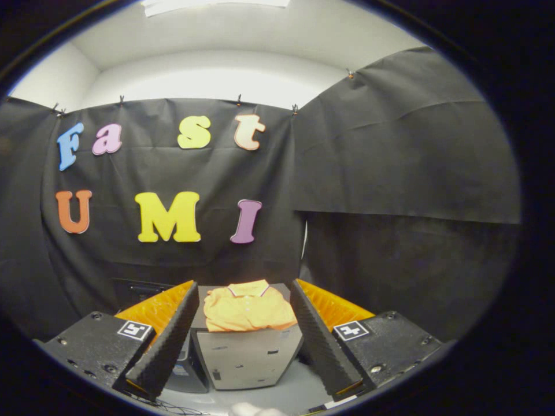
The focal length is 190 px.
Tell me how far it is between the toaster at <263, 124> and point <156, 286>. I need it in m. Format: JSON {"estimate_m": null}
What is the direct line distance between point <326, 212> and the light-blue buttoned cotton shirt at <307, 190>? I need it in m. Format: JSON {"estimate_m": null}
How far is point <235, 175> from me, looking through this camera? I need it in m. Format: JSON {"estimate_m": 1.013}
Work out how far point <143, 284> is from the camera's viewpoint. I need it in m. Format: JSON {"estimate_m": 0.540}
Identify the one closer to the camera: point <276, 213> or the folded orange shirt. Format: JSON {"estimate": "folded orange shirt"}
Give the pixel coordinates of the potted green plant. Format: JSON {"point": null}
